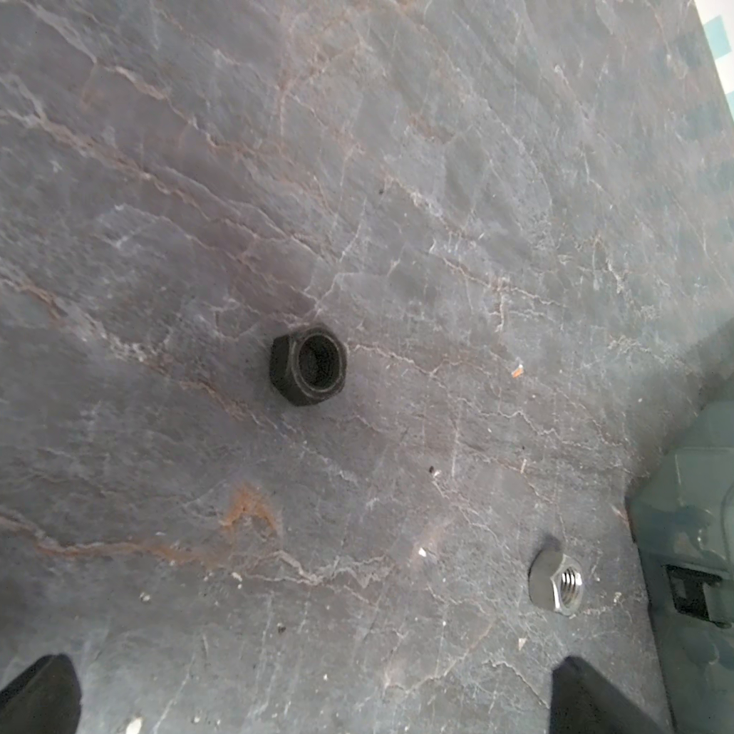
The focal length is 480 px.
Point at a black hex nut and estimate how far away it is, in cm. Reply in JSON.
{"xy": [308, 368], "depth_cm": 14.5}
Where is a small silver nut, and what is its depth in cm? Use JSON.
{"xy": [557, 584], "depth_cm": 20.7}
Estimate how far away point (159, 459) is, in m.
0.125
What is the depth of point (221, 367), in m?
0.135
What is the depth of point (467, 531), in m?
0.192
